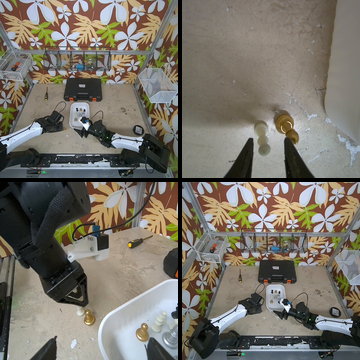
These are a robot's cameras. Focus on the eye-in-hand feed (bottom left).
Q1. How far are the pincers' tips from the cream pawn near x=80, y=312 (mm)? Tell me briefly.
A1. Approximately 205 millimeters.

